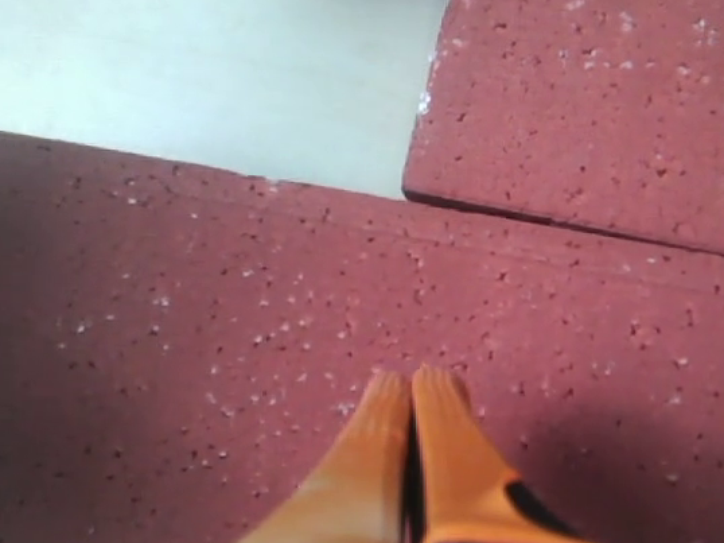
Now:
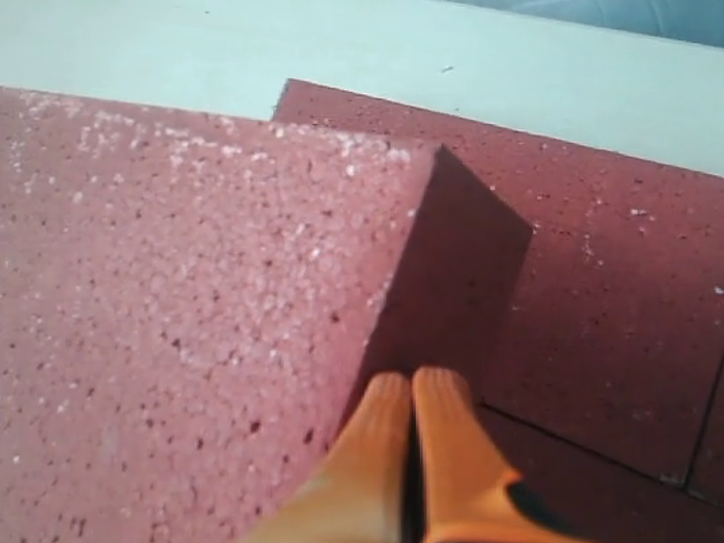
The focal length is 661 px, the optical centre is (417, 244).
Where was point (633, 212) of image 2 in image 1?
out of view
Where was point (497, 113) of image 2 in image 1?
out of view
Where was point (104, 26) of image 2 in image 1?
out of view
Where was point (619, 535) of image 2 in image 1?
out of view
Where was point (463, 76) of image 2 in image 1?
out of view
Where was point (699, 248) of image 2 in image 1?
out of view
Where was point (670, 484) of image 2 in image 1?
out of view
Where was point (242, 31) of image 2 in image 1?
out of view
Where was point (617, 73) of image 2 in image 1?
out of view
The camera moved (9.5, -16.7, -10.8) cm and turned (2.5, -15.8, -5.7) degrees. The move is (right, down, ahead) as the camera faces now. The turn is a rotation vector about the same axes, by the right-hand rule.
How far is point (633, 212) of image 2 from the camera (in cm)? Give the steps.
Same point in image 1: out of view, so can't triangulate
Depth by eye ≈ 26.6 cm
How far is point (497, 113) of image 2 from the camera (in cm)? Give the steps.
Same point in image 1: out of view, so can't triangulate
Depth by eye ≈ 33.6 cm
